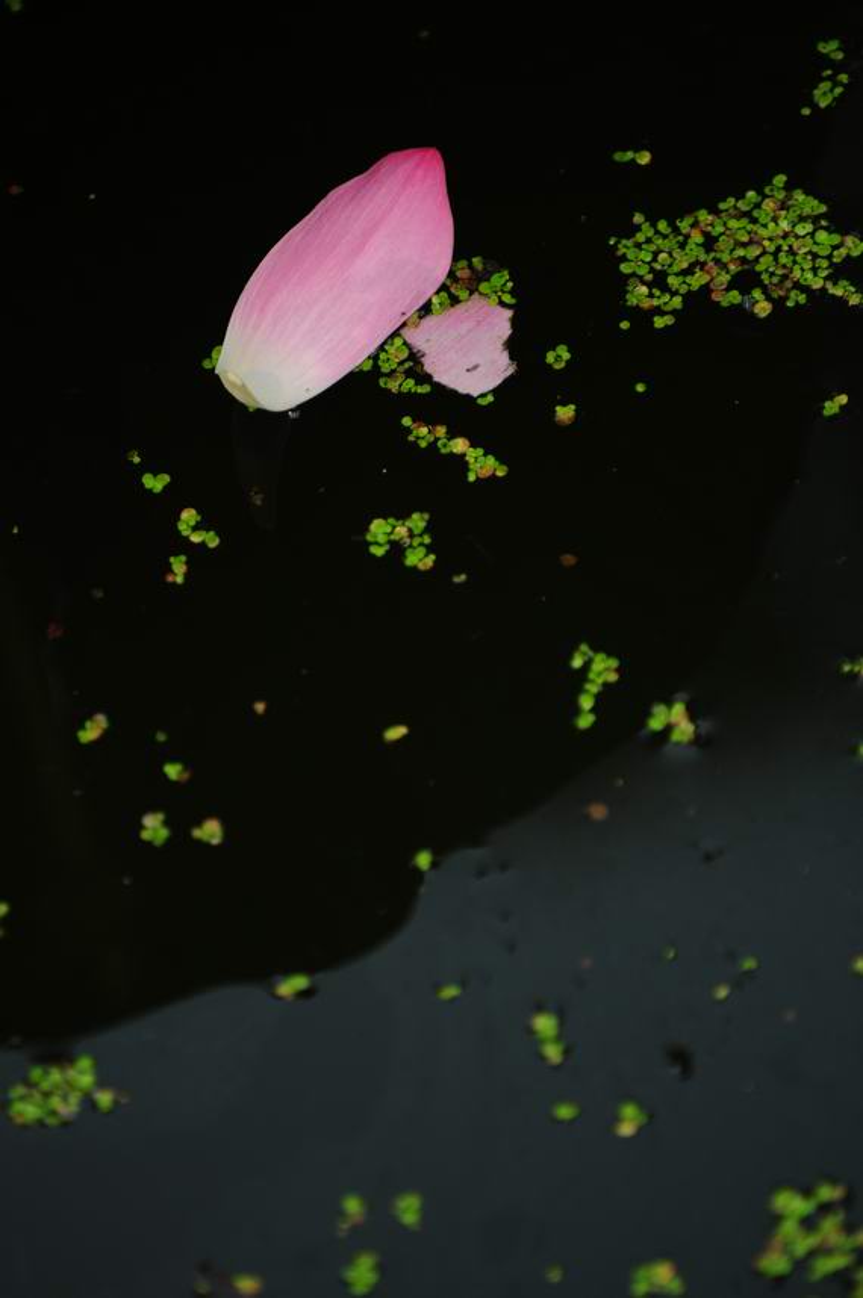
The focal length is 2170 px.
The floating duckweed cluster @ 454,448 — depth?
Close to 0.649 metres.
Pixel 800,840 — depth?
Close to 0.593 metres.
Pixel 352,1041 — depth?
Close to 0.571 metres.
Pixel 795,970 — depth?
Close to 0.576 metres.
